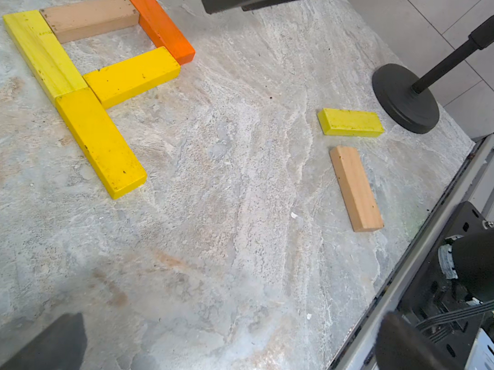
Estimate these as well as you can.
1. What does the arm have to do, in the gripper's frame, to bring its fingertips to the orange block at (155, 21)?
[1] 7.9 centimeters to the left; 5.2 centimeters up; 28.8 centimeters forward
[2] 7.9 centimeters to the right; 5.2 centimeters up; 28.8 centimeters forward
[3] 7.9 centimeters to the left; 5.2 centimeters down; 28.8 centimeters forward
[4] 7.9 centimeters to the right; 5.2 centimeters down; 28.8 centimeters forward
[1]
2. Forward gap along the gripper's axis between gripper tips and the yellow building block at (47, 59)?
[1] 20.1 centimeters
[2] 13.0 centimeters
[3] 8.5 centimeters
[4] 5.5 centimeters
[1]
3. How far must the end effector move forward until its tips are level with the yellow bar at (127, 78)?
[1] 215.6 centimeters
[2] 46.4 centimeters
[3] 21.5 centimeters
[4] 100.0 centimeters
[3]
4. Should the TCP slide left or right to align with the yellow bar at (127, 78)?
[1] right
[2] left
[2]
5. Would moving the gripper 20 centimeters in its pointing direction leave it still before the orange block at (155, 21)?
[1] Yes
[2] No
[1]
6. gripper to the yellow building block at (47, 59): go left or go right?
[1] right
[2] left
[2]
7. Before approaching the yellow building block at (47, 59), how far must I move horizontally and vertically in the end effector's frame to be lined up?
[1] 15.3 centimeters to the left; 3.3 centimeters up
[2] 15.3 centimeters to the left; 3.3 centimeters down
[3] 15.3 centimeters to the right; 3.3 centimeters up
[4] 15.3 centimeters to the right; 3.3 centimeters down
[1]
